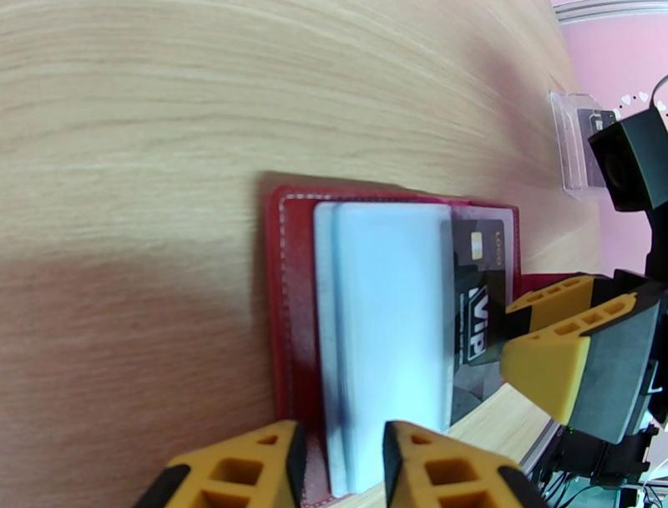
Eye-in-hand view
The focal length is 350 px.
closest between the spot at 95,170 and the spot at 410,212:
The spot at 95,170
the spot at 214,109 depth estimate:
79 millimeters
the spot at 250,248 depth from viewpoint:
87 millimeters
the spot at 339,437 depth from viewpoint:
98 millimeters
